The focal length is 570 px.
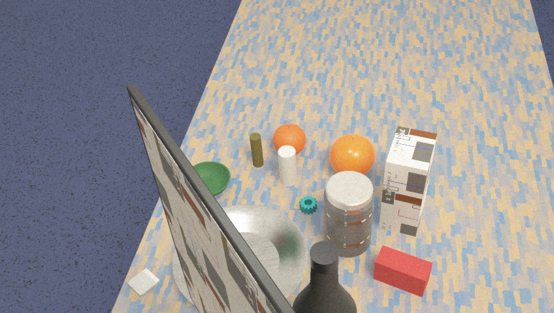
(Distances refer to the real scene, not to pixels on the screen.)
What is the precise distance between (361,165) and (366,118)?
0.195m

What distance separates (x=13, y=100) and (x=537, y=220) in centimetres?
227.5

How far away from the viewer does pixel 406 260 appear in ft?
2.897

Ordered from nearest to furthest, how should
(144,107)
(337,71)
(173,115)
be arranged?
1. (144,107)
2. (337,71)
3. (173,115)

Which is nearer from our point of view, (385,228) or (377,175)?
(385,228)

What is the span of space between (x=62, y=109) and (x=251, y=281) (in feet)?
7.518

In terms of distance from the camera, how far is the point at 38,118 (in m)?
2.447

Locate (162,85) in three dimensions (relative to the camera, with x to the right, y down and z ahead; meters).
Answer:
(-0.507, -0.316, 2.559)

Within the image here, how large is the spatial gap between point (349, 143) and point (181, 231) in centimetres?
49.4

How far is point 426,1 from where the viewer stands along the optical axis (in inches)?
59.44

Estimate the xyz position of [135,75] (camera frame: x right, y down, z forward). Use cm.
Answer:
(-64.7, -37.2, 262.9)

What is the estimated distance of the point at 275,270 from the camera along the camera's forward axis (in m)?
0.933

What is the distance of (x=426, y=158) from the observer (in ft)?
2.870

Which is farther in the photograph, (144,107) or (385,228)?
(385,228)

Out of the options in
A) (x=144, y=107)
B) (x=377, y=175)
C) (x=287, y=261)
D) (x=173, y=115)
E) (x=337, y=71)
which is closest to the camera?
(x=144, y=107)

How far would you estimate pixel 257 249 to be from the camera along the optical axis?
96.6 cm

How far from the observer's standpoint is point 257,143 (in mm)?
1066

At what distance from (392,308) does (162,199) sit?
42.8 cm

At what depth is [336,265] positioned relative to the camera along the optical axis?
23.38 inches

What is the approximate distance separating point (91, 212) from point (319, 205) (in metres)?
1.257

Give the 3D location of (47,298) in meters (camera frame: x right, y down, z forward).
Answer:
(-0.719, 0.447, 1.801)

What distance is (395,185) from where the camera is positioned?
903 mm
